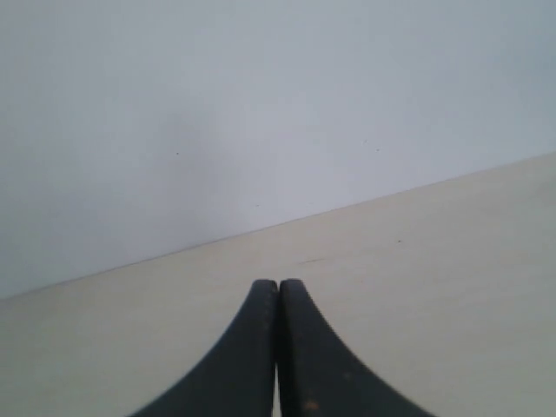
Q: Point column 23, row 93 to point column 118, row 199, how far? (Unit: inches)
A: ~8.1 in.
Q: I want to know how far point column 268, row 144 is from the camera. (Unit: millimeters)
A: ~655 mm.
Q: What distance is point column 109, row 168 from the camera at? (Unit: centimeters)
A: ~68.2 cm.
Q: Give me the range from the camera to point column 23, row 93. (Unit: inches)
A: ~25.1 in.
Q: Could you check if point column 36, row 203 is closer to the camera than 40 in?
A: Yes.
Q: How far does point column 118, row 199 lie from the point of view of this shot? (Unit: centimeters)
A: ~70.3 cm.
